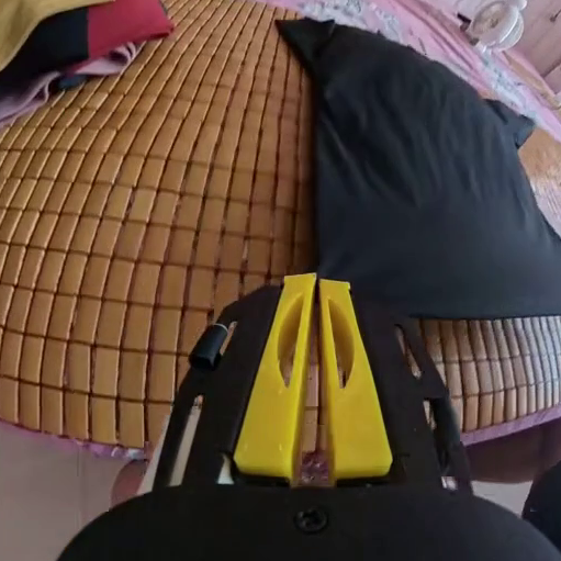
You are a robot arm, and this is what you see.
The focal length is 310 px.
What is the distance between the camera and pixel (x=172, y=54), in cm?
44.1
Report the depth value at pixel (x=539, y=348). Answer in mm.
385
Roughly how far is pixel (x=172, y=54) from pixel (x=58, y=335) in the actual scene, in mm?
477
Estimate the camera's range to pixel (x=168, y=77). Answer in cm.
41.6
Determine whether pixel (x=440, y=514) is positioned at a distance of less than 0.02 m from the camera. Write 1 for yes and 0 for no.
0
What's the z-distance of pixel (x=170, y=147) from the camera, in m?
0.360
